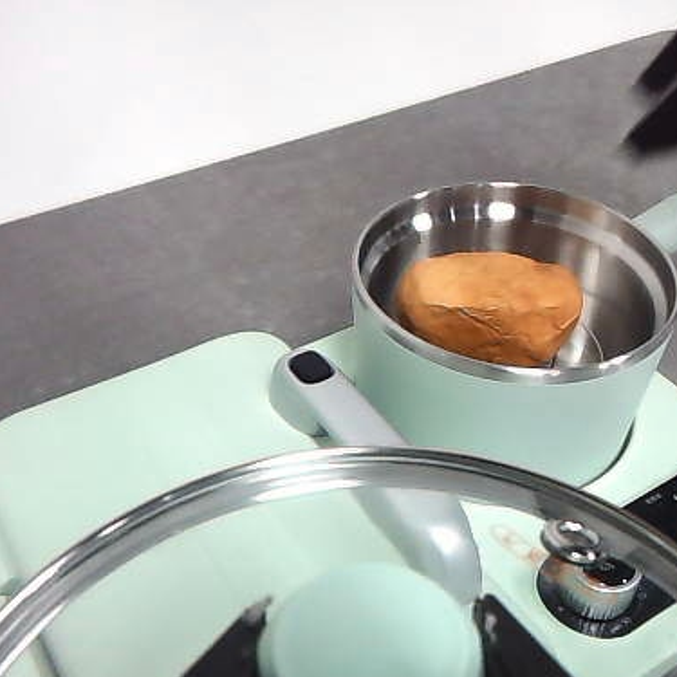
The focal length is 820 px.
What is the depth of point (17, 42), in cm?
58.9
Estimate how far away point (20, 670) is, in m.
0.323
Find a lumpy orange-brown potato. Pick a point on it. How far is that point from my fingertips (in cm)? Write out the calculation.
Where the fingertips would meet: at (377, 629), depth ≈ 12.3 cm
Lumpy orange-brown potato: at (488, 306), depth ≈ 38.8 cm
Ahead = object depth - fingertip depth = 38.8 - 12.3 = 26.5 cm
Right of the fingertips ≈ 5.4 cm
Down from the fingertips ≈ -8.9 cm
Total distance = sqrt(ahead^2 + right^2 + down^2) = sqrt(26.5^2 + 5.4^2 + (-8.9)^2) = 28.5 cm
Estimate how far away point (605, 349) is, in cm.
43.2
